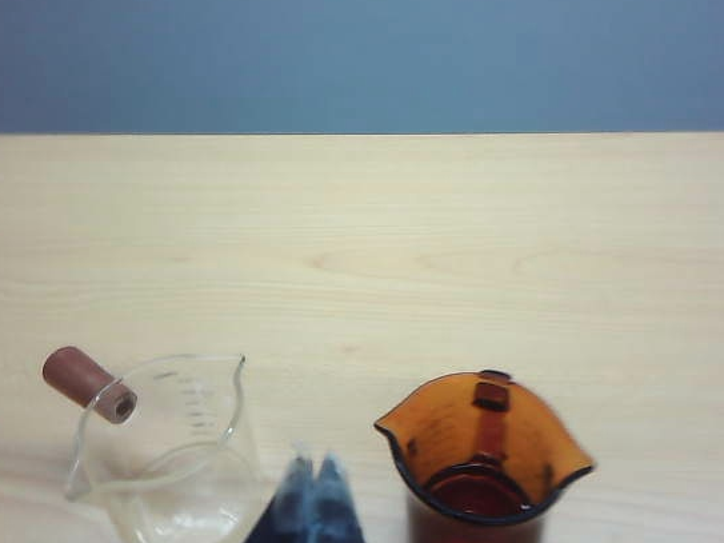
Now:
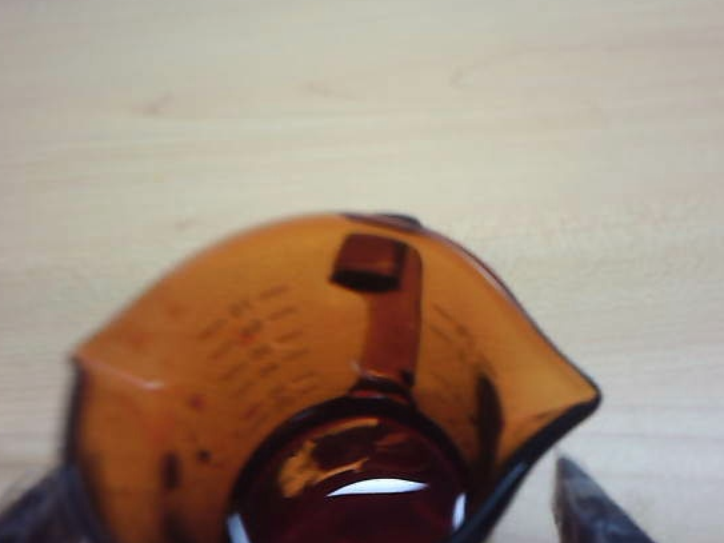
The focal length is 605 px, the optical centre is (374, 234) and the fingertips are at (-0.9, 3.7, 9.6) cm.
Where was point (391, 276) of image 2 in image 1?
[502, 405]
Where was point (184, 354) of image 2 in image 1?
[413, 429]
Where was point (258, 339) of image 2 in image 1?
[437, 427]
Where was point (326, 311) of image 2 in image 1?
[465, 417]
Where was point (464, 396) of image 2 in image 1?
[534, 465]
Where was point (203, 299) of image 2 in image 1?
[422, 405]
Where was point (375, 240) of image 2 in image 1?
[492, 386]
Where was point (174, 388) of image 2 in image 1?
[409, 443]
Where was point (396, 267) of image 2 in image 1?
[504, 400]
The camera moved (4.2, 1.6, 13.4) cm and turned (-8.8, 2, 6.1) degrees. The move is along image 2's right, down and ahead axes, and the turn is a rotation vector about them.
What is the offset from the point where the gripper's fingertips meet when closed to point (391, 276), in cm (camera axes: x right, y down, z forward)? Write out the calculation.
Match in image 1: (502, 405)
Lens distortion: small
Without the rotation = (502, 405) rotated by (8.8, -2, -6.1) degrees = (489, 295)
Parallax in x = 489 − 391 = 98 px
Pixels from centre = 489 − 374 = 115 px
Depth = (focal length × move right − pixels from centre × move ahead) / parallax = (605 × 4.2 − 115 × 13.4) / 98 = (2541 − 1541) / 98 = 1000 / 98 = 10.2 cm
Right of the camera = (x − centre x) × depth / focal length = (391 − 374) × 10.2 / 605 = 0.3 cm
Down from the camera = (y − centre y) × depth / focal length = (276 − 234) × 10.2 / 605 = 0.7 cm
Offset = (right, down, depth) − fingertips = (0.3, 0.7, 10.2) − (-0.9, 3.7, 9.6) = (1.2, -3.0, 0.6) cm
Between the fingers? no
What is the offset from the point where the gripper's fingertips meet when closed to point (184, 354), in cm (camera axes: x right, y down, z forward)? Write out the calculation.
Match in image 1: (413, 429)
Lens distortion: small
Without the rotation = (413, 429) rotated by (8.8, -2, -6.1) degrees = (406, 327)
Parallax in x = 406 − 184 = 222 px
Pixels from centre = 406 − 374 = 32 px
Depth = (focal length × move right − pixels from centre × move ahead) / parallax = (605 × 4.2 − 32 × 13.4) / 222 = (2541 − 428.8) / 222 = 2112.2 / 222 = 9.5 cm
Right of the camera = (x − centre x) × depth / focal length = (184 − 374) × 9.5 / 605 = -3.0 cm
Down from the camera = (y − centre y) × depth / focal length = (354 − 234) × 9.5 / 605 = 1.9 cm
Offset = (right, down, depth) − fingertips = (-3.0, 1.9, 9.5) − (-0.9, 3.7, 9.6) = (-2.1, -1.8, -0.1) cm
Between the fingers? maybe
